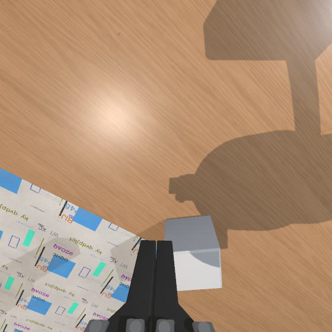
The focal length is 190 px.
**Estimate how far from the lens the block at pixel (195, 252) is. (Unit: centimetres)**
15.0 cm

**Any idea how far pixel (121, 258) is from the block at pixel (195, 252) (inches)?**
4.1 in

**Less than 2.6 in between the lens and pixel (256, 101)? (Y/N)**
N

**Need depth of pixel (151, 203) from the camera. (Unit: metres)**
0.186 m

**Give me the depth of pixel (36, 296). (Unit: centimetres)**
24.1 cm

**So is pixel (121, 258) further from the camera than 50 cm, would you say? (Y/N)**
N

